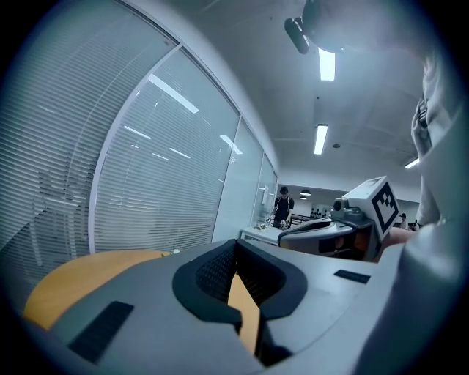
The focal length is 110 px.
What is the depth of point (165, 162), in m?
0.748
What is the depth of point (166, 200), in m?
0.787
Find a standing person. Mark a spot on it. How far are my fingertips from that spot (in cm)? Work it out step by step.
Where the fingertips would meet: at (242, 237), depth ≈ 11.0 cm
Standing person: at (283, 205), depth ≈ 269.0 cm
Ahead = object depth - fingertip depth = 269.0 - 11.0 = 258.0 cm
Right of the fingertips ≈ 124.3 cm
Down from the fingertips ≈ 42.7 cm
Straight-line distance = sqrt(ahead^2 + right^2 + down^2) = sqrt(258.0^2 + 124.3^2 + 42.7^2) = 289.5 cm
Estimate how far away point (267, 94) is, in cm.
212.3
